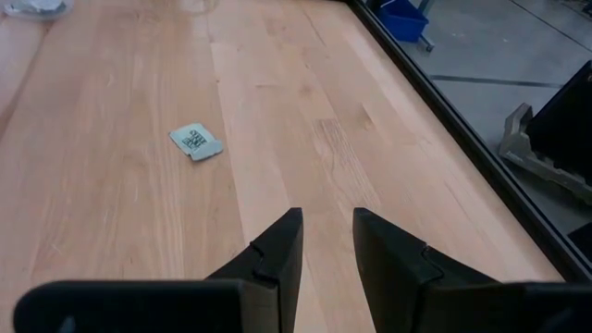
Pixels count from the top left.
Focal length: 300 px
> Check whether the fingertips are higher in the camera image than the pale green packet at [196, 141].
No
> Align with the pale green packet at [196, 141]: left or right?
Left
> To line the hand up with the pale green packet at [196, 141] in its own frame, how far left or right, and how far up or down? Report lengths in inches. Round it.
Left by 4 inches, down by 1 inch
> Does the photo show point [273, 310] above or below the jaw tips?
Below
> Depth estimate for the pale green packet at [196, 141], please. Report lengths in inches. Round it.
12 inches
